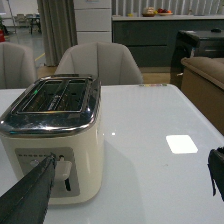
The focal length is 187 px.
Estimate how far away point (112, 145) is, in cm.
51.2
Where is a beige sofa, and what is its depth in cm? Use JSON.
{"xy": [220, 79], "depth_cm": 118.0}
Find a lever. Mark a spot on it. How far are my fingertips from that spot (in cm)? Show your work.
Where the fingertips would meet: pixel (123, 155), depth ≈ 10.0 cm
Lever: pixel (64, 168), depth ≈ 25.6 cm
Forward = object depth - fingertip depth = 25.6 - 10.0 = 15.6 cm
Right of the fingertips ≈ -7.0 cm
Down from the fingertips ≈ 5.2 cm
Straight-line distance = √(forward² + right² + down²) = √(15.6² + (-7.0)² + 5.2²) = 17.9 cm
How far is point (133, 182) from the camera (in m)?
0.404
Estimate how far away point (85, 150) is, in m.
0.278
